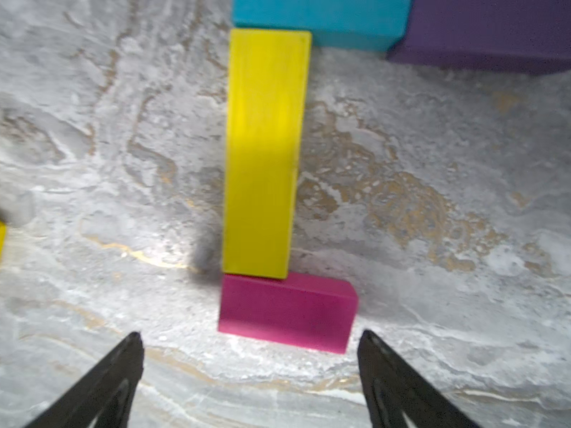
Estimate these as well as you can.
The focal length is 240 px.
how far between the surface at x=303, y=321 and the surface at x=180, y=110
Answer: Just about 4.2 inches.
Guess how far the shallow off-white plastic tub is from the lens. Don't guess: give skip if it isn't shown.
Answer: skip
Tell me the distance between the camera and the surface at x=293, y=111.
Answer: Depth: 3.7 inches.
